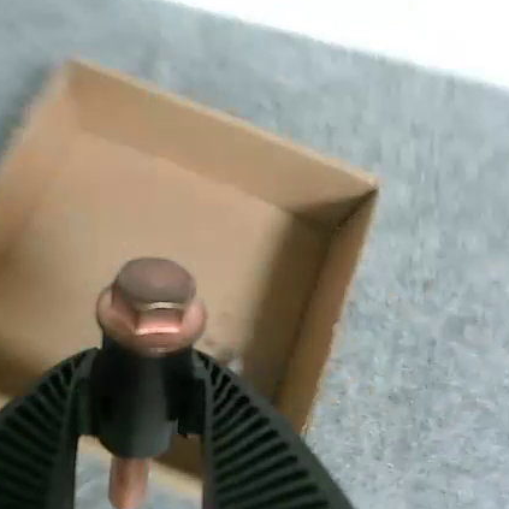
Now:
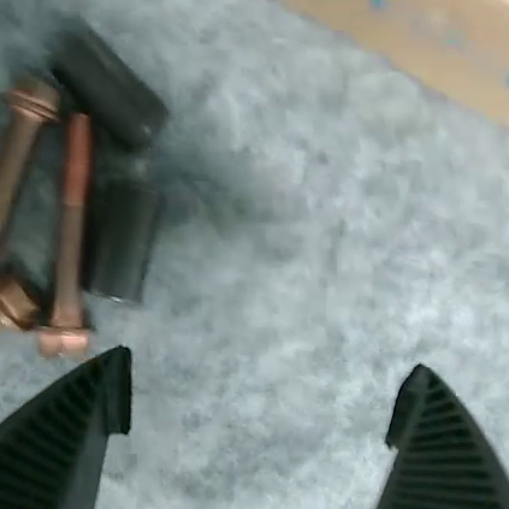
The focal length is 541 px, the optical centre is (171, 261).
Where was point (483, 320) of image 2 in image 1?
out of view
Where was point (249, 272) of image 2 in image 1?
out of view
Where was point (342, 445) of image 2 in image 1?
out of view
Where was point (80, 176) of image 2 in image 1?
out of view
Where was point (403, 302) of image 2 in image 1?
out of view
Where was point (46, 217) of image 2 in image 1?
out of view
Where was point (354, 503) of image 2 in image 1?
out of view
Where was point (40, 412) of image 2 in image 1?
on the gripper
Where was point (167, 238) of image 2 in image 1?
out of view
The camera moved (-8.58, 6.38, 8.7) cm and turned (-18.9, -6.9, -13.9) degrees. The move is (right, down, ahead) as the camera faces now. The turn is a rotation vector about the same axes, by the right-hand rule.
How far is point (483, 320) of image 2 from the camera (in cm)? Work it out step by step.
Match in image 1: out of view, so can't triangulate
Depth by eye ≈ 17.7 cm
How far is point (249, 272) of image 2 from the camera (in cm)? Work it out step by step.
Match in image 1: out of view, so can't triangulate
Depth by eye ≈ 17.5 cm
